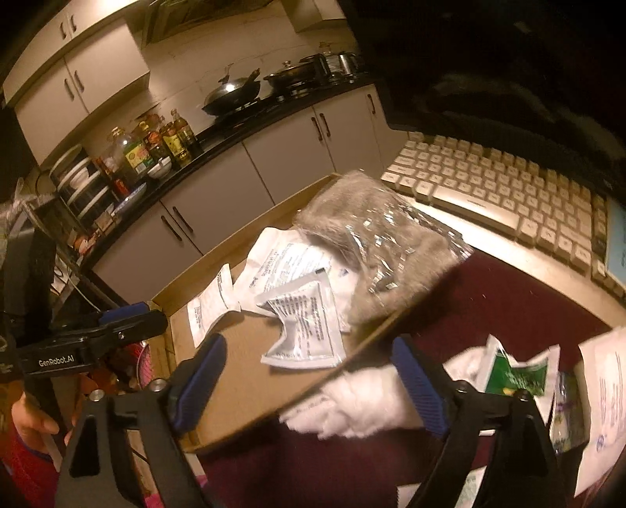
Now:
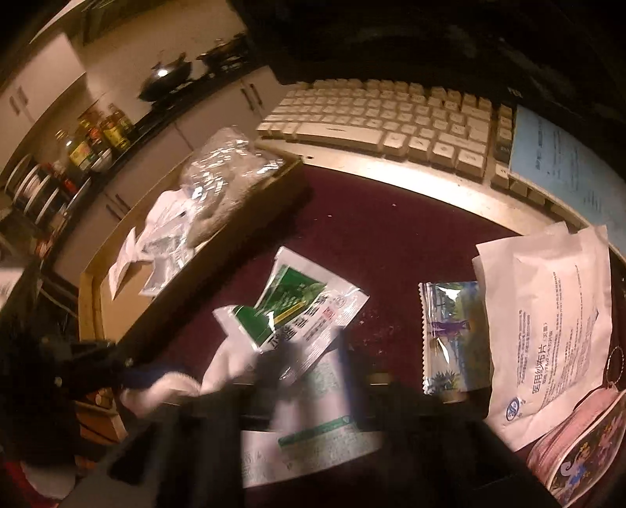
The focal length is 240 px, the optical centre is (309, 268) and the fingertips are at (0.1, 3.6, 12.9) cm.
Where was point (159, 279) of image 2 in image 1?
[287, 347]
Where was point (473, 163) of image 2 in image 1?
[584, 260]
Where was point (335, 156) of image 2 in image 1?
[474, 232]
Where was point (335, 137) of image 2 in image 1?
[476, 212]
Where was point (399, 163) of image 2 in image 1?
[529, 249]
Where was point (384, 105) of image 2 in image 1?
[513, 184]
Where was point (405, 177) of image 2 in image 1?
[538, 267]
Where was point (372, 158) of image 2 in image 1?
[507, 240]
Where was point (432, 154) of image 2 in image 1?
[557, 248]
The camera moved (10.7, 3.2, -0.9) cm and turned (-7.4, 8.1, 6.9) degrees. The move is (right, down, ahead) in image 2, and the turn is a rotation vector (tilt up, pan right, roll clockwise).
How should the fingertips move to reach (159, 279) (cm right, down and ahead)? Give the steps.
Same point in image 1: (287, 347)
Lens distortion: too large to triangulate
Depth ≈ 19.9 cm
Right of the camera ≈ -14.5 cm
Down from the camera ≈ 1.1 cm
Offset = (right, down, depth) − fingertips = (-14.5, 1.1, 19.9) − (0.1, 3.6, 12.9) = (-14.6, -2.5, 7.0) cm
Between the fingers? no
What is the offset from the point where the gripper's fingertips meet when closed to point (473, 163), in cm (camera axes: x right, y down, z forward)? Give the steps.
Same point in image 1: (584, 260)
Lens distortion: too large to triangulate
Depth ≈ 14.9 cm
Right of the camera ≈ 13.5 cm
Down from the camera ≈ -8.6 cm
Offset = (right, down, depth) − fingertips = (13.5, -8.6, 14.9) − (0.1, 3.6, 12.9) = (13.4, -12.2, 2.0) cm
Between the fingers? no
